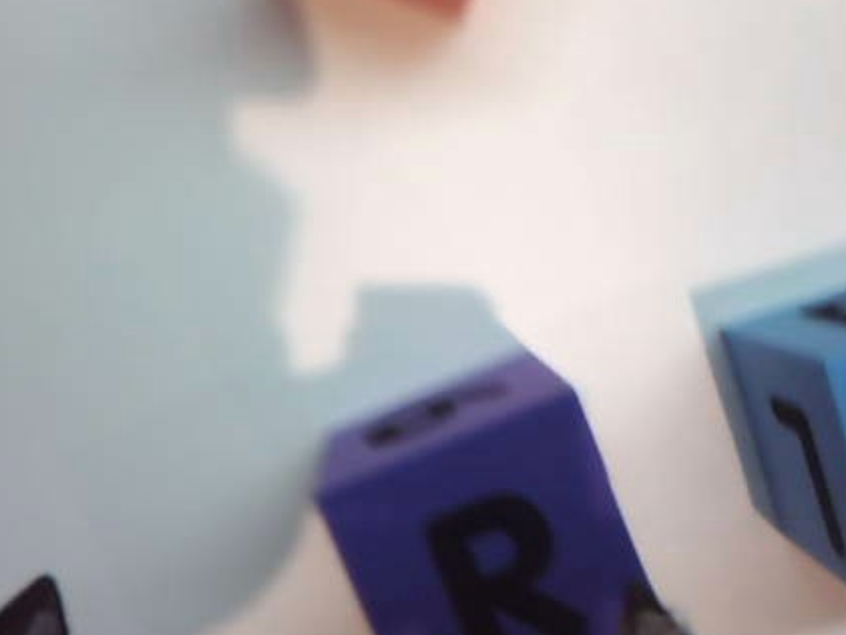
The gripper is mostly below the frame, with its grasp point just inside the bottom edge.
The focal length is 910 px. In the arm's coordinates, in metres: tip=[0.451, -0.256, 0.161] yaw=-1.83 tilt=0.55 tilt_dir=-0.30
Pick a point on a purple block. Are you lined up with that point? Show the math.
Purple block: at (479, 533)
Spot straight below the gripper: (364, 481)
Offset right in the picture: about 0.020 m
Offset up in the picture: about -0.009 m
Picture right, in the arm's axes = (cos(yaw), sin(yaw)) = (cos(-1.83), sin(-1.83)) = (-0.256, -0.967)
Picture up, in the arm's axes = (-sin(yaw), cos(yaw)) = (0.967, -0.256)
Move = offset right * picture right + offset up * picture up = 0.020 * (-0.256, -0.967) + (-0.009) * (0.967, -0.256) = (-0.014, -0.017) m
New position = tip + move = (0.451, -0.256) + (-0.014, -0.017) = (0.437, -0.273) m
Length of the move = sqrt((-0.014)^2 + (-0.017)^2) = 0.022 m
Lined up (within 0.02 m)? 0.022 >= 0.02, so no
